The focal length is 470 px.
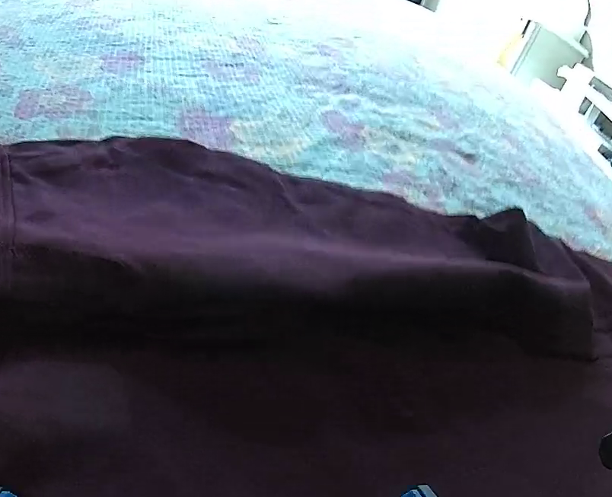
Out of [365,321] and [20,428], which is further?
[365,321]

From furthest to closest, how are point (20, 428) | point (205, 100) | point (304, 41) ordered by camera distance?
point (304, 41), point (205, 100), point (20, 428)

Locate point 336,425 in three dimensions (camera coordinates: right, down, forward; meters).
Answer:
(0.013, 0.066, 0.168)

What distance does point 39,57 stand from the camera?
377 mm

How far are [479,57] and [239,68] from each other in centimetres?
40.4

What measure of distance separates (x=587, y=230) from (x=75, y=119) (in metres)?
0.448

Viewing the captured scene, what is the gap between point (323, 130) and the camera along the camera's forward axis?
358mm

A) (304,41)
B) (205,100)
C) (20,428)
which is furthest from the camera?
(304,41)

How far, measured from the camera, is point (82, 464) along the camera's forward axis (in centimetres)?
12.9

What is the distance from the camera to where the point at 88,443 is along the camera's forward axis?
0.133 m

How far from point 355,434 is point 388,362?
3.8 centimetres

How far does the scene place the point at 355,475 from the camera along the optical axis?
6.11 inches

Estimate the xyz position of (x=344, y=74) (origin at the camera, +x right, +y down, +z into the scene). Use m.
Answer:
(0.045, -0.177, 0.450)

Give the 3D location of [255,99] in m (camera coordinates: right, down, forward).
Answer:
(-0.037, -0.125, 0.372)

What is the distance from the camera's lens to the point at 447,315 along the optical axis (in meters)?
0.212

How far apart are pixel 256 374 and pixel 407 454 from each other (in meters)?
0.068

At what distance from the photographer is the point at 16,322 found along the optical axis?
15.7 centimetres

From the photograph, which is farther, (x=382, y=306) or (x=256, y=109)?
(x=256, y=109)

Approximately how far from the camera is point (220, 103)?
1.158ft

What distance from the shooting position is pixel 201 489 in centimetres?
13.7

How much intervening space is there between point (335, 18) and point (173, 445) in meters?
0.577

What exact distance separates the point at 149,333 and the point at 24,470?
2.85 inches
